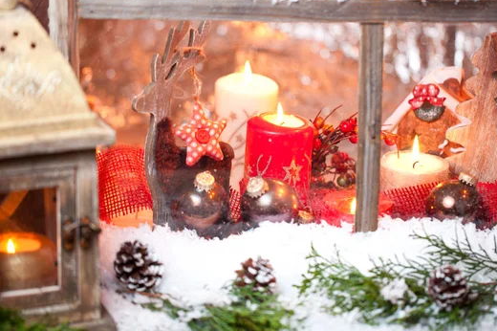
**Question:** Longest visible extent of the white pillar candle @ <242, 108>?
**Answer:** Maybe 0.14 meters.

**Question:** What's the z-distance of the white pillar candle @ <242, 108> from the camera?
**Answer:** Depth: 1.46 meters.

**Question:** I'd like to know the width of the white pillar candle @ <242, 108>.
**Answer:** That'd be about 0.07 meters.

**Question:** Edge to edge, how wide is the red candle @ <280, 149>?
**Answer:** Approximately 0.08 meters.

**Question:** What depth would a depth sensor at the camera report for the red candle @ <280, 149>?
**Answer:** 1.39 meters.

